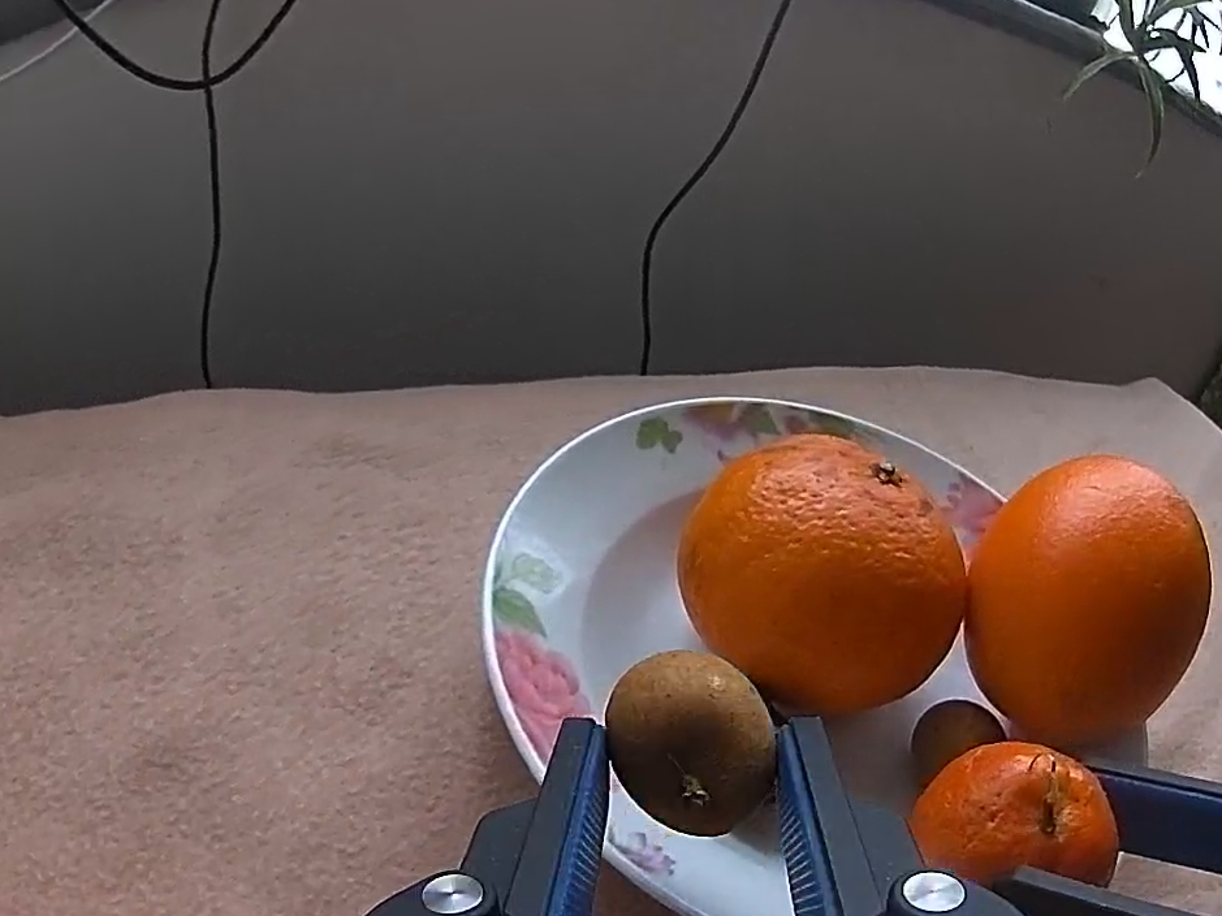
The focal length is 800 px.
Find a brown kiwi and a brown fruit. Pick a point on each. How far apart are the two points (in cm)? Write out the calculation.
Brown kiwi: pixel (690, 730), depth ≈ 11.5 cm
Brown fruit: pixel (957, 725), depth ≈ 18.9 cm
Offset in the image plane ≈ 6.9 cm
Depth offset = 18.9 − 11.5 = 7.4 cm
Straight-line distance = √(offset in the image plane² + depth offset²) = √(6.9² + 7.4²) = 10.1 cm
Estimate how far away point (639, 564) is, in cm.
21.8
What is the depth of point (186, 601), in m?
0.183
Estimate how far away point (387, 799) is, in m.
0.165
